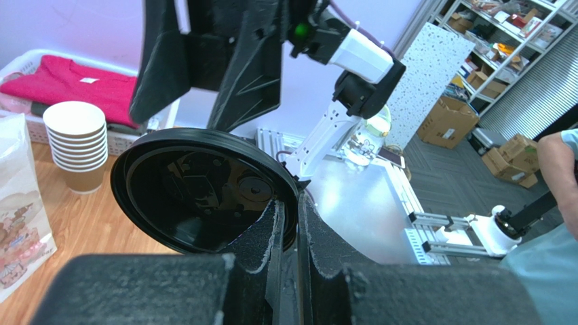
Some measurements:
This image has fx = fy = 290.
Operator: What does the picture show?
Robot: A gripper holds a round, dark lid-like object over a wooden table with stacked paper cups, while another robot arm with black fingers reaches in from above.
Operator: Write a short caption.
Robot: Two robot grippers meet at a dark round lid above a wooden table.
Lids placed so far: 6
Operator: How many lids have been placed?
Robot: 6 lids
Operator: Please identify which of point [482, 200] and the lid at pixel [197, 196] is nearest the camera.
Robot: Going with the lid at pixel [197, 196].
